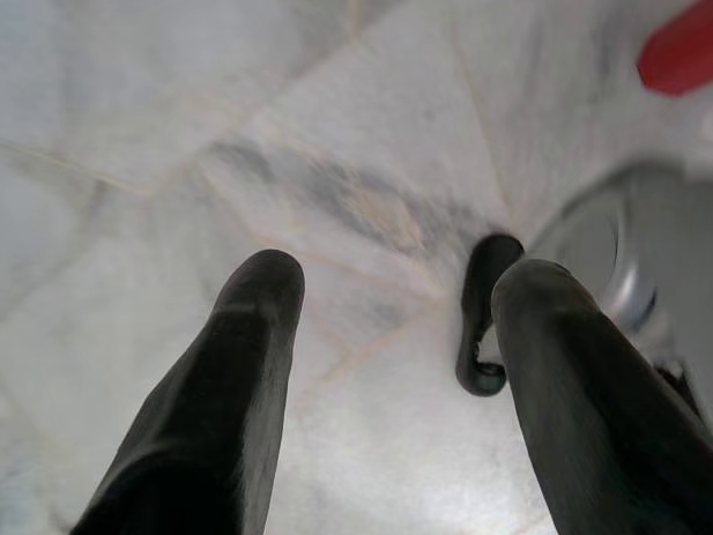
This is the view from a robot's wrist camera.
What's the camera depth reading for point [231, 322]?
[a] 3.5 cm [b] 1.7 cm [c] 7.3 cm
c
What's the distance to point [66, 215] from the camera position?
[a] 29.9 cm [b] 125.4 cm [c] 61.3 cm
c
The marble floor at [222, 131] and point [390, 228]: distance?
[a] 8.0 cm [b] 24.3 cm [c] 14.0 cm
b
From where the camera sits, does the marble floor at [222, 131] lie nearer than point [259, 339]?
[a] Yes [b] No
b
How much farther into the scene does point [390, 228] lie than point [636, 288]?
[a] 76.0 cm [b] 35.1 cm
b
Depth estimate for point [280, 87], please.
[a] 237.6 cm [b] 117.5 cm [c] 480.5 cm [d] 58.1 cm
d
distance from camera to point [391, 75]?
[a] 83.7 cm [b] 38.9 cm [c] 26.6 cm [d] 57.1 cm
d
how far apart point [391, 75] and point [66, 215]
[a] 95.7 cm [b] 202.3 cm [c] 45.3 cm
c
